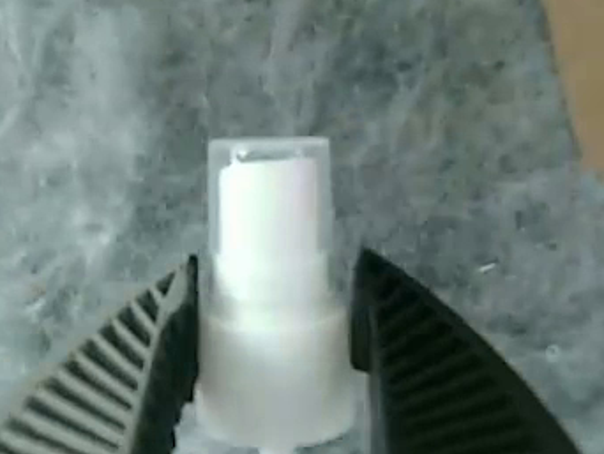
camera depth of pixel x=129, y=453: 3.6 inches
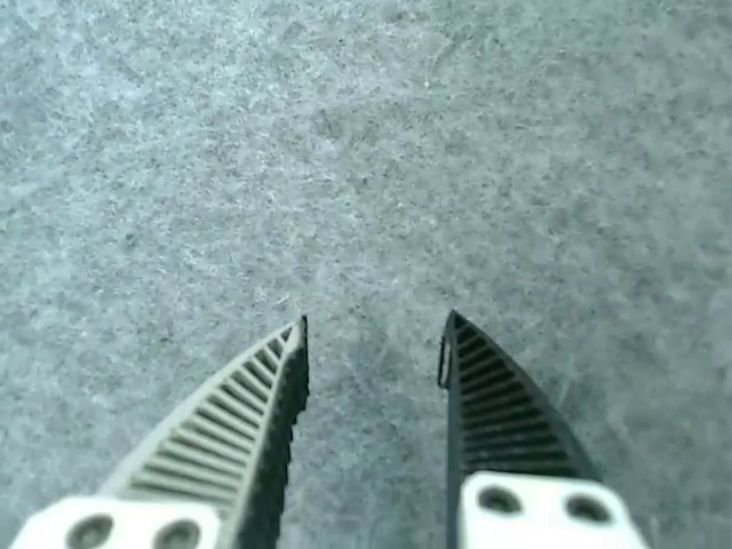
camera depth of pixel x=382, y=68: 6.3 inches
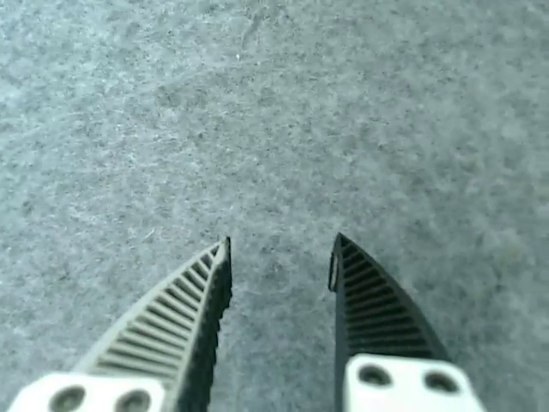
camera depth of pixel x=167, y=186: 5.8 inches
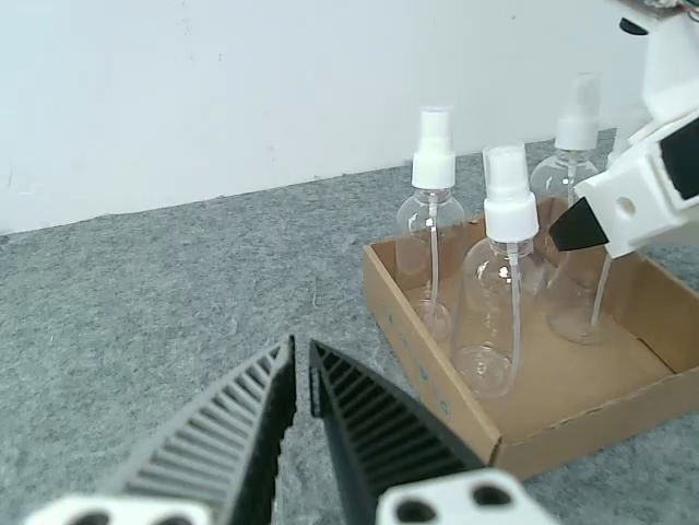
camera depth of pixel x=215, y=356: 11.8 inches
